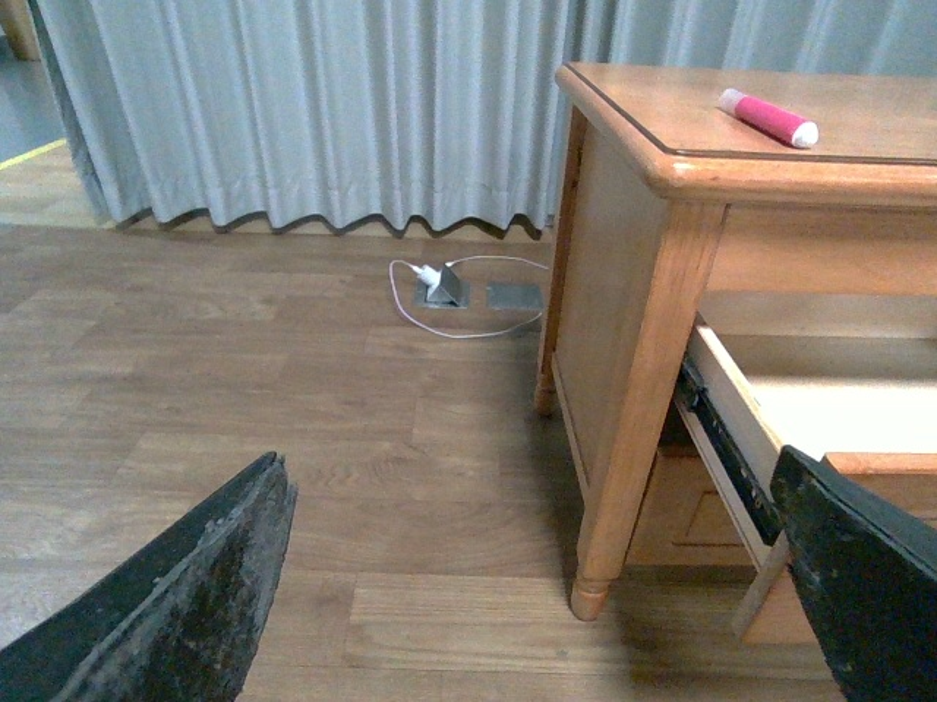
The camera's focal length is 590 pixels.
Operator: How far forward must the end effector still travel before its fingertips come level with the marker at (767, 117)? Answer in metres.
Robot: 0.337 metres along the approach axis.
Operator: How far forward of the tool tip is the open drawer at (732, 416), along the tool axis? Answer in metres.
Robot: That'd be 0.231 metres.
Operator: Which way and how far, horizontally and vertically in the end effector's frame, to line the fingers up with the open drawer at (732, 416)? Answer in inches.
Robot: Go 6.4 inches to the right and 6.1 inches down.
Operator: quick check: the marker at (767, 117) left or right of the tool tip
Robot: Looks like right.
